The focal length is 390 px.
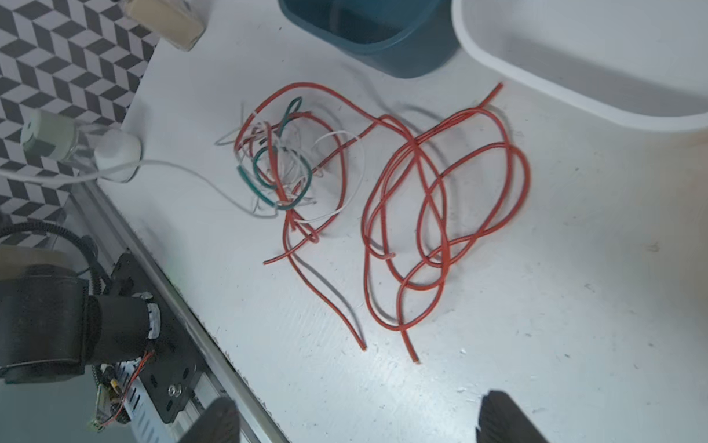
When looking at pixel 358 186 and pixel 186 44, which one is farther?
pixel 186 44

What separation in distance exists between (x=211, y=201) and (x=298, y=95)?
0.147 m

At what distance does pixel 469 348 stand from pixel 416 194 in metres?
0.105

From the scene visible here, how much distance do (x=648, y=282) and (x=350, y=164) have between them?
0.212 metres

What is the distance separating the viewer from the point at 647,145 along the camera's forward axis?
221 mm

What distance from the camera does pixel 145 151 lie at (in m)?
0.524

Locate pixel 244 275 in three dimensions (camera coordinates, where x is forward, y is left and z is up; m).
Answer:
(0.375, 0.105, -0.048)

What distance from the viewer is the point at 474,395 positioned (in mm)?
250

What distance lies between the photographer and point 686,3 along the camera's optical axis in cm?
22.2

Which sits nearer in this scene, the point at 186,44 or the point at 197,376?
the point at 197,376

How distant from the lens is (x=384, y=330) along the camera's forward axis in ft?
0.954

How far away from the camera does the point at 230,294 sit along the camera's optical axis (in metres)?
0.378

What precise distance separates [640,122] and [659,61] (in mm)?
81

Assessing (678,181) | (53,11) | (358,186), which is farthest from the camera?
(53,11)

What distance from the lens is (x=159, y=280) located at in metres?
0.426

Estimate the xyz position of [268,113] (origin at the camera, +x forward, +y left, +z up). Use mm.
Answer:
(396, 88, 106)

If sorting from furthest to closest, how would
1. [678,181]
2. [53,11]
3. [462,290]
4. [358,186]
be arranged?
[53,11]
[358,186]
[462,290]
[678,181]

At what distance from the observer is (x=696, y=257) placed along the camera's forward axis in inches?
8.06

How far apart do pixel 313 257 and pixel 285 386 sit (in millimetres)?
100

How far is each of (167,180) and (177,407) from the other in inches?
9.78

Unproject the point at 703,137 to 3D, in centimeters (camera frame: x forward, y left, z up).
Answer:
(20.2, -17.7, 4.1)

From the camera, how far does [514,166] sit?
0.262m

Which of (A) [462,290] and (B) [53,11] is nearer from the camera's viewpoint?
(A) [462,290]
